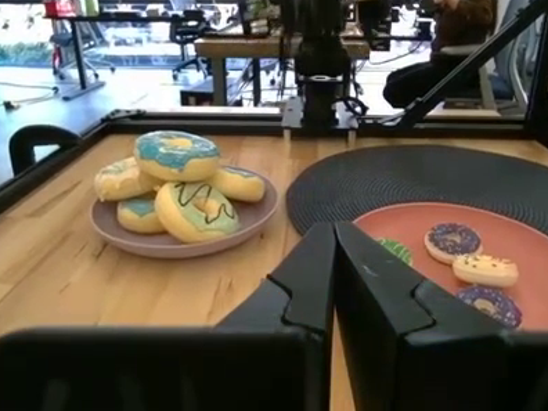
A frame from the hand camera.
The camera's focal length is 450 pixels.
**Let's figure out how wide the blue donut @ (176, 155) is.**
0.076 metres.

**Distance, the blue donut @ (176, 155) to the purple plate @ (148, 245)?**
0.086 metres.

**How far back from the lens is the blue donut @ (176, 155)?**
0.420 metres.

